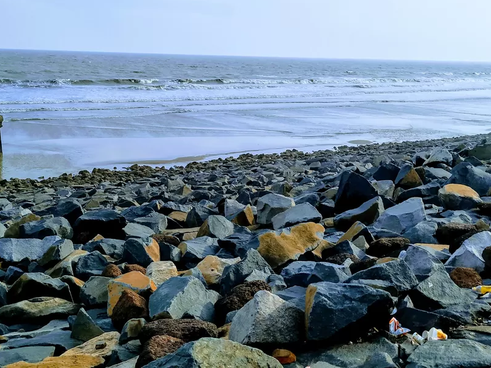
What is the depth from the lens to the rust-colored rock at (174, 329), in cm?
232.4
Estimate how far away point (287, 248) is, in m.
3.484
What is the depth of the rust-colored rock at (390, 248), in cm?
341.6
